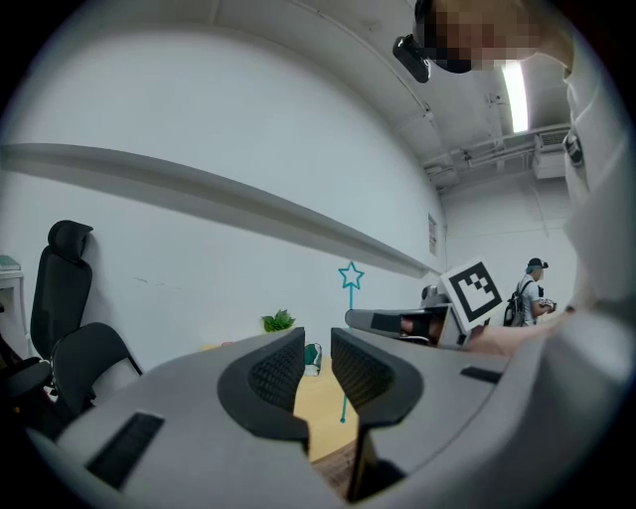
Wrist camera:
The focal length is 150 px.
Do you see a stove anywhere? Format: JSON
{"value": false}
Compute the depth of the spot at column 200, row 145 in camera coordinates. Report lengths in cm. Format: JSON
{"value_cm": 46.1}
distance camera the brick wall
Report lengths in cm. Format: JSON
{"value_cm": null}
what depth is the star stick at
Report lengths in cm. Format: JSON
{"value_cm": 111.3}
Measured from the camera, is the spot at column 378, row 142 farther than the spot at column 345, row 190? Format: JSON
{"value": true}
